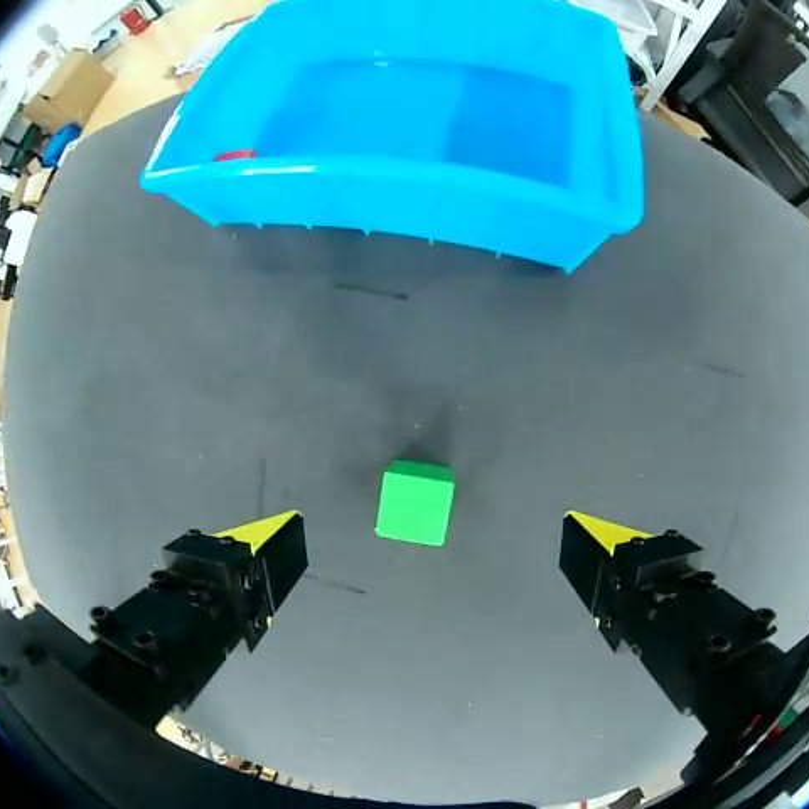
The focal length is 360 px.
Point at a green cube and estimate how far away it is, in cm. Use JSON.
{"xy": [415, 503], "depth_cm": 13.9}
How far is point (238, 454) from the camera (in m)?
0.168
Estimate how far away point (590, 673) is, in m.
0.169
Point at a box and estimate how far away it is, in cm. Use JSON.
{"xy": [403, 169], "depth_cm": 10.0}
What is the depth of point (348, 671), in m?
0.170
